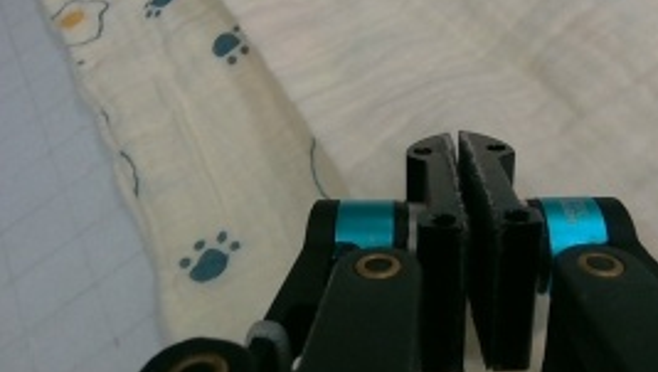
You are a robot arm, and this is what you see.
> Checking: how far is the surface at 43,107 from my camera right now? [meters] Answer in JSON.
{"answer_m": 0.213}
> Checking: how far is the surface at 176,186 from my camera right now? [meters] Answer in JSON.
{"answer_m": 0.176}
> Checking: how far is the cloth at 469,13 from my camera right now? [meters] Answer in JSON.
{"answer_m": 0.165}
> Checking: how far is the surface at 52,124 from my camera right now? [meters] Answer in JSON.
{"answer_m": 0.206}
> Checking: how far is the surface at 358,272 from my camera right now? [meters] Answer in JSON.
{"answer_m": 0.069}
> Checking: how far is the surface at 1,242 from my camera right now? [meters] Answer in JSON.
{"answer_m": 0.189}
